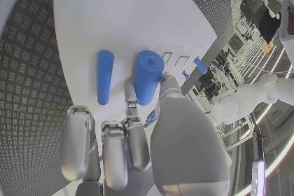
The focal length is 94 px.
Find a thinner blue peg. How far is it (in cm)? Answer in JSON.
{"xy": [104, 76], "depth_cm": 7.6}
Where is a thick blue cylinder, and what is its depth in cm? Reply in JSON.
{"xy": [147, 76], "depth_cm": 10.3}
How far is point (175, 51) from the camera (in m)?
0.131
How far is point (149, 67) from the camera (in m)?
0.099
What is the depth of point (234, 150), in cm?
179.8
